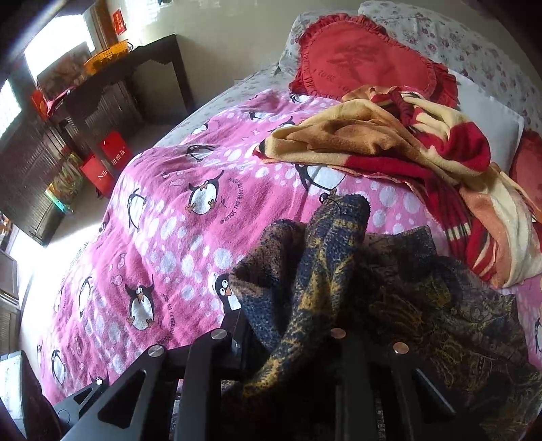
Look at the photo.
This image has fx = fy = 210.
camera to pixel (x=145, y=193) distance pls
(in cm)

21.4 cm

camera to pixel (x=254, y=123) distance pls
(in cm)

30.5 cm

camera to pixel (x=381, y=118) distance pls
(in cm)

16.4 cm

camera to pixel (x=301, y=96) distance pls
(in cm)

38.1 cm

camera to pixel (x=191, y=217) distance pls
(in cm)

18.4 cm

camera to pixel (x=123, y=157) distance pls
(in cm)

101.9 cm

